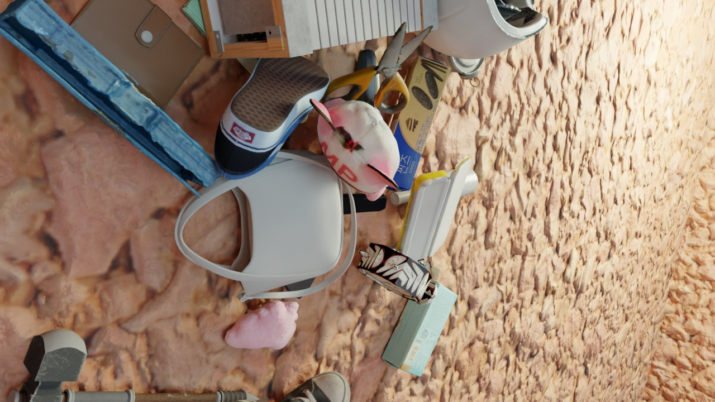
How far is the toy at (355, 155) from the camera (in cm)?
64.5
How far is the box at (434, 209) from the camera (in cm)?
86.9
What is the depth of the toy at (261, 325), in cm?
70.6
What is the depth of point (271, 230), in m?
0.605
